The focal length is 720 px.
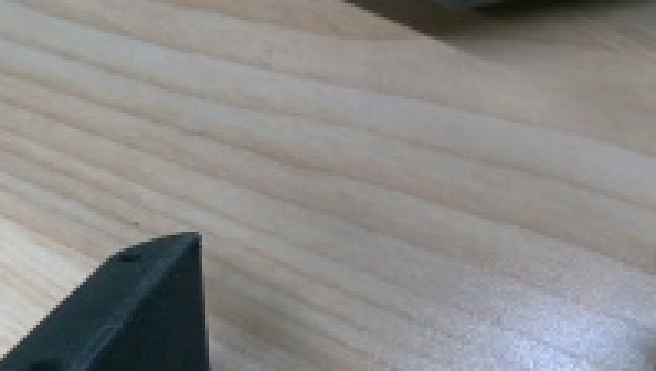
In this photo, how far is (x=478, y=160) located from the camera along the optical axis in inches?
6.17

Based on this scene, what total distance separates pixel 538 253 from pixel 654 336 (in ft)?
0.090

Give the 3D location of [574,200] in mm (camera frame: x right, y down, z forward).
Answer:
(53, 3, 150)

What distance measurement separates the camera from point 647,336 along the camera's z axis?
132 millimetres

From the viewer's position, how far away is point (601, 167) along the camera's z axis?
0.154 metres

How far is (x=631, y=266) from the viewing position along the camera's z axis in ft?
0.461

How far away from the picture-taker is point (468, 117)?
0.163 metres

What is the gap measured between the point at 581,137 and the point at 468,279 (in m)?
0.045

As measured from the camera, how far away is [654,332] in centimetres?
13.3

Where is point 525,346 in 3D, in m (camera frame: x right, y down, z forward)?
(0.038, 0.031, 0.133)

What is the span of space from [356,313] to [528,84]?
0.070 m

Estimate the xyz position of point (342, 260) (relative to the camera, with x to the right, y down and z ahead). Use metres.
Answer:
(0.003, 0.015, 0.145)

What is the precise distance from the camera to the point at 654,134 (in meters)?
0.159

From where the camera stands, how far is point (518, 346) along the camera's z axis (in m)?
0.133

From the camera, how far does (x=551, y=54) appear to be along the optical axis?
0.566 feet

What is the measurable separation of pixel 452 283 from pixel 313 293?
1.09 inches
